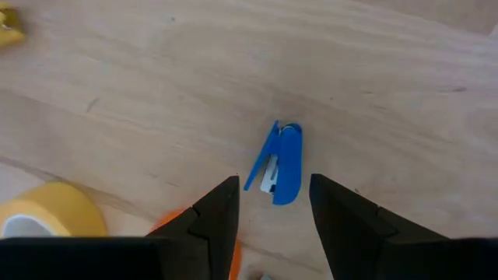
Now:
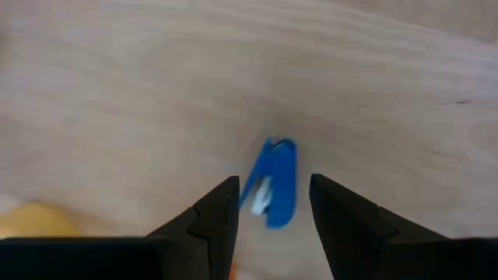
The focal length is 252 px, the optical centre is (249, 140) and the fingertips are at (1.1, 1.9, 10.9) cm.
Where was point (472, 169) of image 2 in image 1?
[470, 153]
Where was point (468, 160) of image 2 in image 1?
[465, 145]
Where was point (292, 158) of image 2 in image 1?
[299, 141]
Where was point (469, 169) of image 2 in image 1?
[467, 154]
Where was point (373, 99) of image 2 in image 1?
[375, 86]
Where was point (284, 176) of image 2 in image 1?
[290, 157]
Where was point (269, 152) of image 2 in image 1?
[277, 134]
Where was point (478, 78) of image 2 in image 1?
[478, 67]
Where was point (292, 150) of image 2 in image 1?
[299, 134]
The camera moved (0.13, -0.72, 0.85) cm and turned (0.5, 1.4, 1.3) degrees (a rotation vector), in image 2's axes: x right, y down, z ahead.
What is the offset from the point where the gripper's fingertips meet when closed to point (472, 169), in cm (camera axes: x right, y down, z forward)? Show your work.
Same point in image 1: (470, 153)
Lens distortion: small
Without the rotation = (470, 153) rotated by (-0.5, -1.4, -1.3) degrees = (460, 150)
Shift in y = 150 - 169 = -19 px
Pixels from centre = 150 - 140 = 10 px
Depth = (focal length * move down - pixels from centre * move ahead) / shift = (252 * (-0.72) - 10 * 0.85) / (-19) = (-181.44 - 8.5) / (-19) = -189.94 / (-19) = 10.0 cm
Right of the camera ≈ 9.0 cm
Down from the camera ≈ 1.1 cm
From the fingertips = (right, down, depth) - fingertips = (9.0, 1.1, 10.0) - (1.1, 1.9, 10.9) = (7.9, -0.8, -0.9) cm
Between the fingers? no
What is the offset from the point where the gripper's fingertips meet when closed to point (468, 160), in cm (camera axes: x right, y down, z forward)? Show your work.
Same point in image 1: (465, 145)
Lens distortion: small
Without the rotation = (465, 145) rotated by (-0.5, -1.4, -1.3) degrees = (455, 142)
Shift in y = 142 - 160 = -18 px
Pixels from centre = 142 - 140 = 2 px
Depth = (focal length * move down - pixels from centre * move ahead) / shift = (252 * (-0.72) - 2 * 0.85) / (-18) = (-181.44 - 1.7) / (-18) = -183.14 / (-18) = 10.2 cm
Right of the camera = (x - centre x) * depth / focal length = (468 - 249) * 10.2 / 252 = 8.9 cm
Down from the camera = (y - centre y) * depth / focal length = (160 - 140) * 10.2 / 252 = 0.8 cm
From the fingertips = (right, down, depth) - fingertips = (8.9, 0.8, 10.2) - (1.1, 1.9, 10.9) = (7.8, -1.1, -0.7) cm
Between the fingers? no
